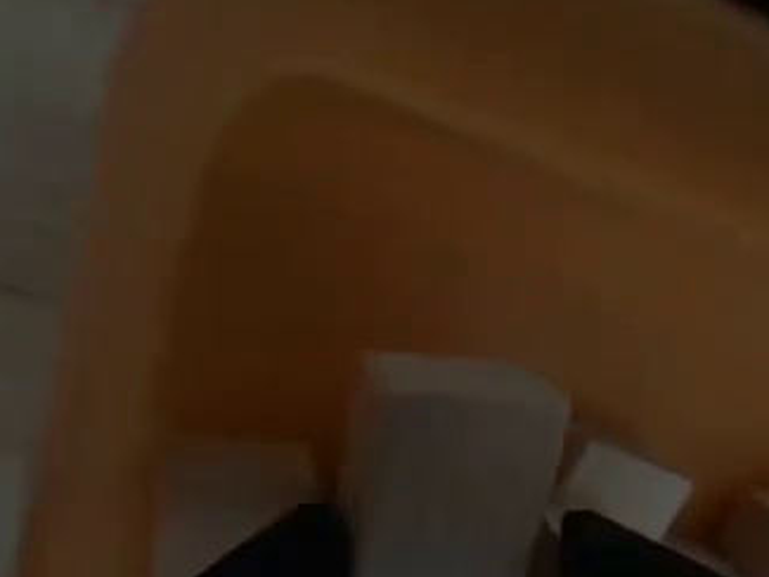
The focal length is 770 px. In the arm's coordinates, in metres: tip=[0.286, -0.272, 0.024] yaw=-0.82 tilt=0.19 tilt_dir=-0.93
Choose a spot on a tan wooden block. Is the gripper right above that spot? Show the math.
Tan wooden block: pixel (436, 507)
Spot straight below the gripper: (456, 534)
Gap right in the picture ≈ -0.005 m
Gap up in the picture ≈ 0.008 m
Picture right, in the arm's axes = (cos(yaw), sin(yaw)) = (cos(-0.82), sin(-0.82)) = (0.682, -0.731)
Picture up, in the arm's axes = (-sin(yaw), cos(yaw)) = (0.731, 0.682)
Move = gap right · picture right + gap up · picture up = -0.005 · (0.682, -0.731) + 0.008 · (0.731, 0.682) = (0.002, 0.009) m
New position = tip + move = (0.286, -0.272) + (0.002, 0.009) = (0.288, -0.263) m
Distance to move = √(0.002² + 0.009²) = 0.009 m
Lined up (within 0.02 m)? 0.009 < 0.02, so yes
